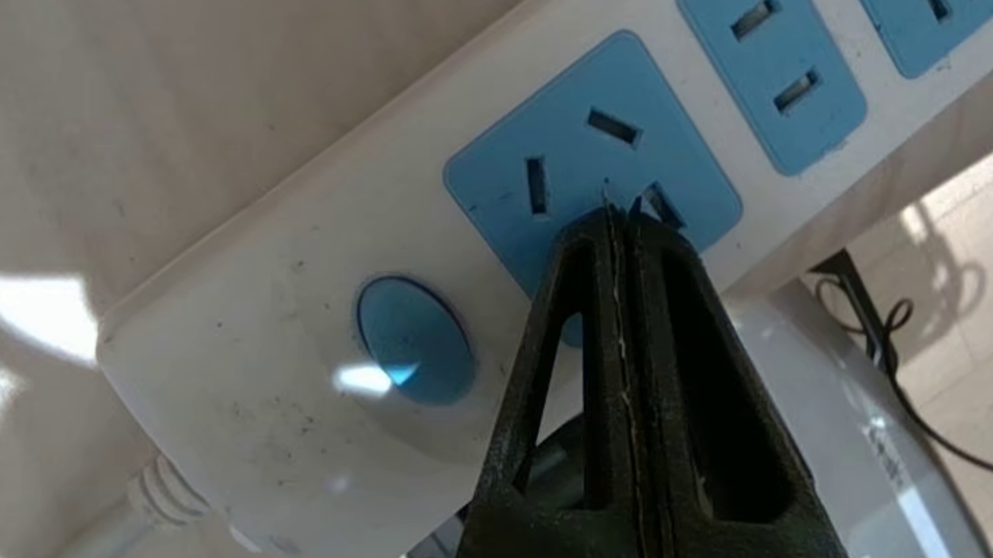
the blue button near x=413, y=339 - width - 0.015 m
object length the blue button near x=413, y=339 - 0.024 m
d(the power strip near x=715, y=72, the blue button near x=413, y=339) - 0.067 m
